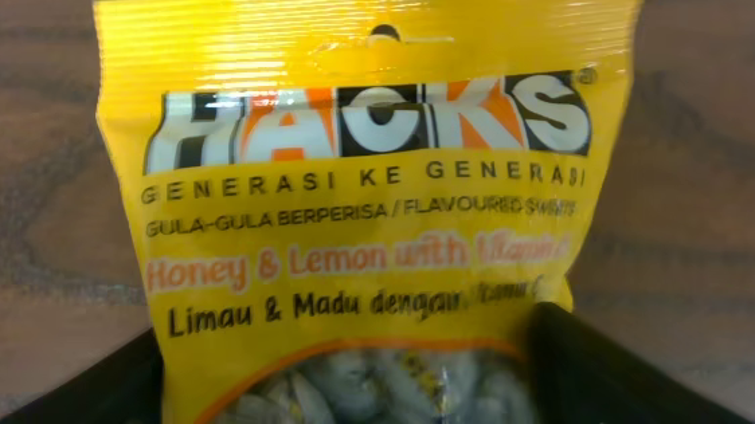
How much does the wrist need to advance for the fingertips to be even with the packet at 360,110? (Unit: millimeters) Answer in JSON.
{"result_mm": 17}

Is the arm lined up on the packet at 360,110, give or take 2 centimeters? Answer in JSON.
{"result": false}

